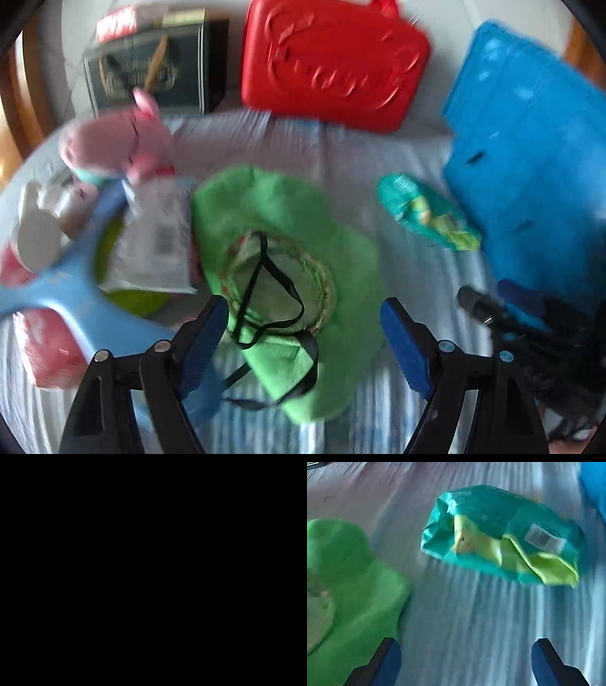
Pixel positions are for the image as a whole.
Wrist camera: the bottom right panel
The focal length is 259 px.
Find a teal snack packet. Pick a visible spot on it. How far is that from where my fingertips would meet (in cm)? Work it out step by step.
Where the fingertips would meet: at (468, 645), depth: about 12.9 cm
Teal snack packet: at (505, 536), depth: about 20.7 cm
Forward = object depth - fingertip depth = 20.7 - 12.9 = 7.8 cm
Right of the fingertips: about 3.0 cm
Down from the fingertips: about -6.7 cm
Straight-line distance = sqrt(forward^2 + right^2 + down^2) = sqrt(7.8^2 + 3.0^2 + (-6.7)^2) = 10.7 cm
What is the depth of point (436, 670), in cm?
18.7
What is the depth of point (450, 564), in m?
0.24
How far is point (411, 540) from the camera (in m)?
0.26
